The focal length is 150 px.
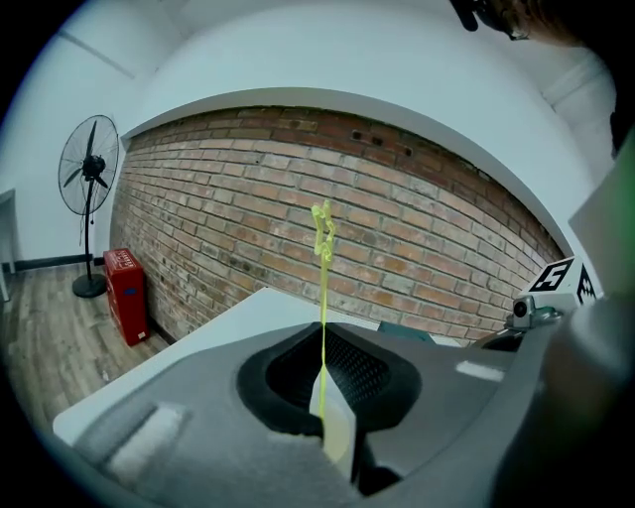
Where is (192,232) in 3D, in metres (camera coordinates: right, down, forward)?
(-0.573, -0.087, 0.557)

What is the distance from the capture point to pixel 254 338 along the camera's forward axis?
7.3 cm

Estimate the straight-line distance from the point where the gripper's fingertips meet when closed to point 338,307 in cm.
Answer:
41.5

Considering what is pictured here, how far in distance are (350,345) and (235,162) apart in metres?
0.70

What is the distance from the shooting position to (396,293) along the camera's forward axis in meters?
0.47

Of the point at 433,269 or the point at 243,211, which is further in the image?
the point at 243,211

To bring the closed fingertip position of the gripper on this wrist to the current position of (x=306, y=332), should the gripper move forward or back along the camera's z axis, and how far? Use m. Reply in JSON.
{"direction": "back", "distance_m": 0.024}

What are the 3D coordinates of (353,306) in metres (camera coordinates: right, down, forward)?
(0.117, 0.187, 0.490)

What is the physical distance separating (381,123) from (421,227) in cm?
40.4

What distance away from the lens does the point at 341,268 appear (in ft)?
1.60

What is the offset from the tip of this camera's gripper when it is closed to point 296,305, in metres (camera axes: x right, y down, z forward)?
(-0.084, 0.119, 0.354)

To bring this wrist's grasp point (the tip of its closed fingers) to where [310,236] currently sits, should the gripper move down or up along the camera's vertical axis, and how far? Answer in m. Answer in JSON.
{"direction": "up", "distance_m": 0.104}

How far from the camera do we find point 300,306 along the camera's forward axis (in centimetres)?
46.9

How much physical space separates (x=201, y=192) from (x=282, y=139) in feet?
1.38

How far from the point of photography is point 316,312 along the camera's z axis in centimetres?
46.6

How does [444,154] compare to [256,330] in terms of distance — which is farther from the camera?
[444,154]

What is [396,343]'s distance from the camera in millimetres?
65

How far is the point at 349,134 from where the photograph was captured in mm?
453

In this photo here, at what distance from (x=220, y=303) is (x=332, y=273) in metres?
0.50

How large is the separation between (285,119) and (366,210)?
0.49m

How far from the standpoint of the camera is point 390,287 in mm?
471

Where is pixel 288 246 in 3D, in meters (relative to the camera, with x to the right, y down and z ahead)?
(-0.107, -0.018, 0.504)

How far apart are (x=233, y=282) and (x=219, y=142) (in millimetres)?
632

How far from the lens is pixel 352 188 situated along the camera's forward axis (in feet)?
1.53

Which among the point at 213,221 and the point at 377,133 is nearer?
the point at 377,133
